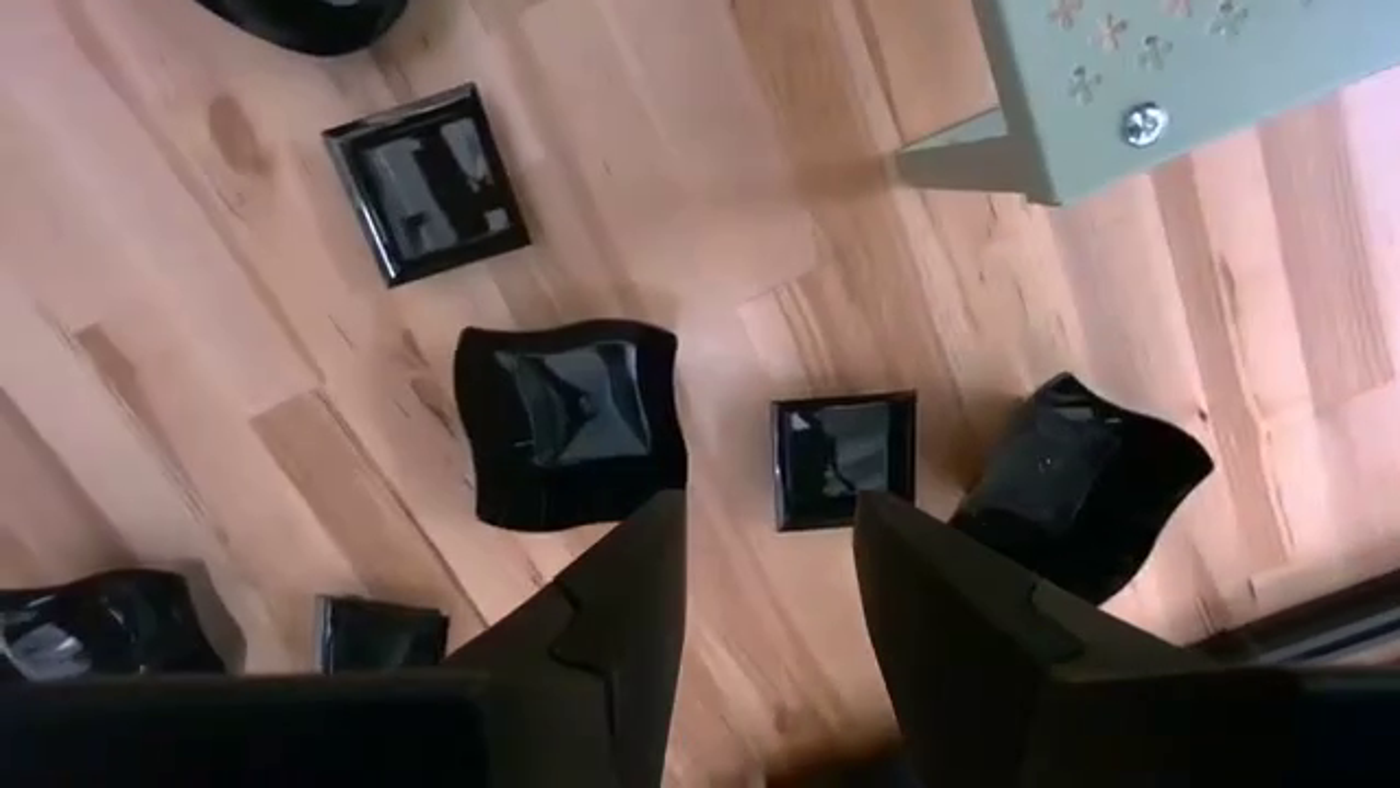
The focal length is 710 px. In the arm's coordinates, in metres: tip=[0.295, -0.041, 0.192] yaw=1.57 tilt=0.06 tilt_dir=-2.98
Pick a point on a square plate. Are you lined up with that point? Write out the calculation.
Square plate: pixel (416, 154)
Going straight down, the gripper lands at: (744, 297)
Offset right in the picture ≈ -0.127 m
Offset up in the picture ≈ 0.058 m
Picture right, in the arm's axes = (cos(yaw), sin(yaw)) = (cos(1.57), sin(1.57)) = (0.001, 1.000)
Picture up, in the arm's axes = (-sin(yaw), cos(yaw)) = (-1.000, 0.001)
Move = offset right · picture right + offset up · picture up = -0.127 · (0.001, 1.000) + 0.058 · (-1.000, 0.001) = (-0.058, -0.127) m
New position = tip + move = (0.295, -0.041) + (-0.058, -0.127) = (0.237, -0.168) m
Distance to move = √((-0.058)² + (-0.127)²) = 0.140 m
Lined up (within 0.02 m)? 0.140 ≥ 0.02, so no
